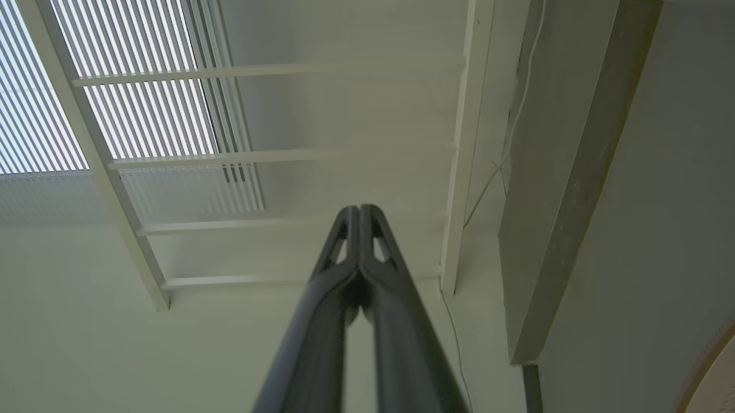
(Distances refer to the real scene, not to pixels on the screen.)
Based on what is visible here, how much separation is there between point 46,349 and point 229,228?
688mm

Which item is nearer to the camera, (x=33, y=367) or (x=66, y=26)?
(x=66, y=26)

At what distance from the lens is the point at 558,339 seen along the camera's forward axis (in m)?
0.932

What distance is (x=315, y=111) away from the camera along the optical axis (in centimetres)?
100.2

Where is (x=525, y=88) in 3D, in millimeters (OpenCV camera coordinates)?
(387, -291, 884)

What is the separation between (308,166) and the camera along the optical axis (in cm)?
108.4

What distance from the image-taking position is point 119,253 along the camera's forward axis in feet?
3.546

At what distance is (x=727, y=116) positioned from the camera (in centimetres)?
46.4

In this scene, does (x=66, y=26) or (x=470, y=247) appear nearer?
(x=66, y=26)

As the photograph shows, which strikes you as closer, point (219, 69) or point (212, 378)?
point (219, 69)

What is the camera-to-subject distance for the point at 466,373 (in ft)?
3.385

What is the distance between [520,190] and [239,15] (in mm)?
833

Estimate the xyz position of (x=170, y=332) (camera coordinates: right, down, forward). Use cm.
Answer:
(-57.1, 36.5, 102.1)

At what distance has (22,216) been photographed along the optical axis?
44.56 inches

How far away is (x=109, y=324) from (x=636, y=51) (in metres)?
1.409

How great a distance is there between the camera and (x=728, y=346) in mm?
349

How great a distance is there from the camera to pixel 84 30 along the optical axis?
0.714 meters

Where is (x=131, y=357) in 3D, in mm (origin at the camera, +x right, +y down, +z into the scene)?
(-672, 433, 996)

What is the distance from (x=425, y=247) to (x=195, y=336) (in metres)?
0.713

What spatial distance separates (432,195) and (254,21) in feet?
2.319

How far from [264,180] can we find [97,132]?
45.3 centimetres
